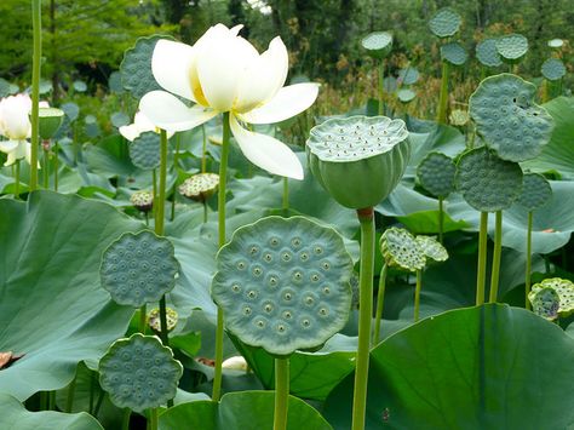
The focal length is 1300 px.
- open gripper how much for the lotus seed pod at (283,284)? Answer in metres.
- 0.11 m
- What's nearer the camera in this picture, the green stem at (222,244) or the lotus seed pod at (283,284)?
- the lotus seed pod
